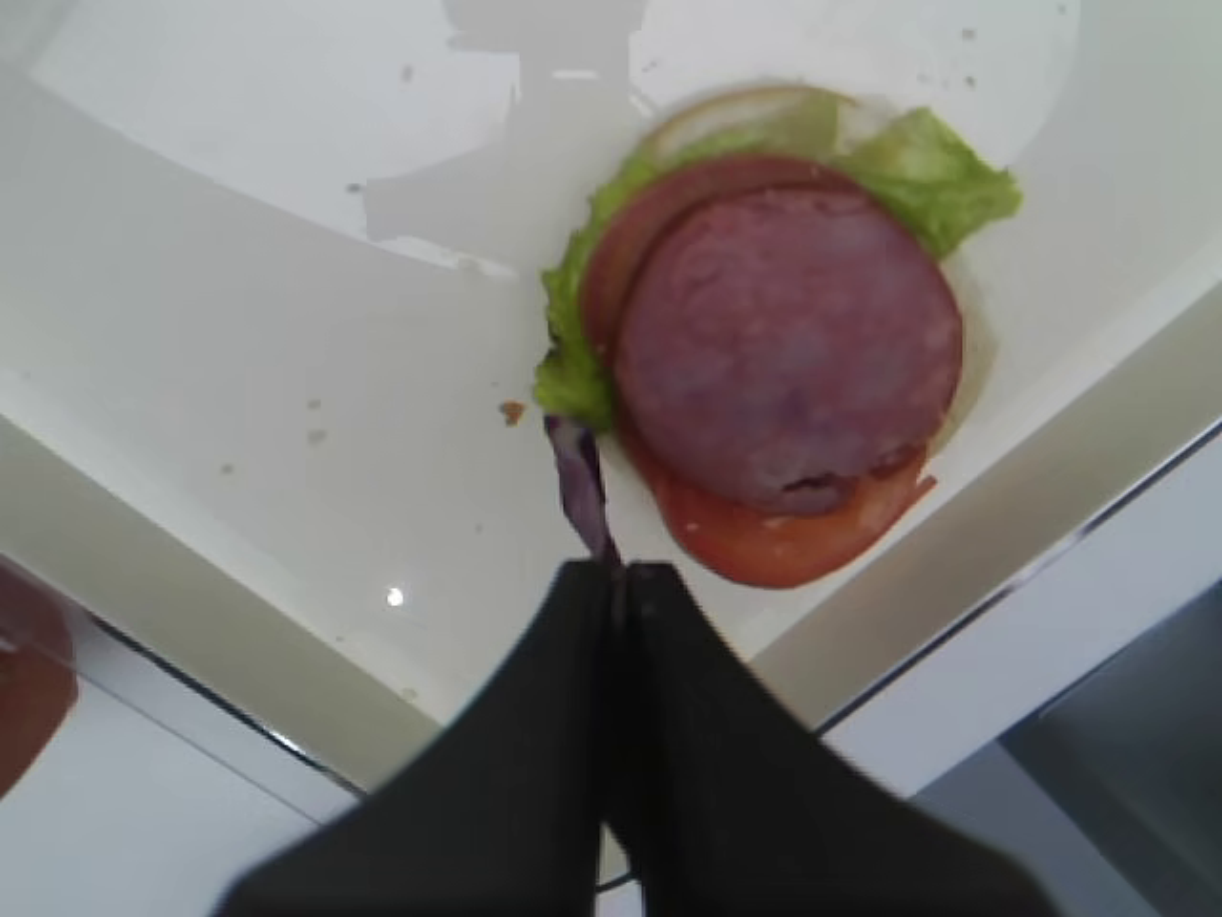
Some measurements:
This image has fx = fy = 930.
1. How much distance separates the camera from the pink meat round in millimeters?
167
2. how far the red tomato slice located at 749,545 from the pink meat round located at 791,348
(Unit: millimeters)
47
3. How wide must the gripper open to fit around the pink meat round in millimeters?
60
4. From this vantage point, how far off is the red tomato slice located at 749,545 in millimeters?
194
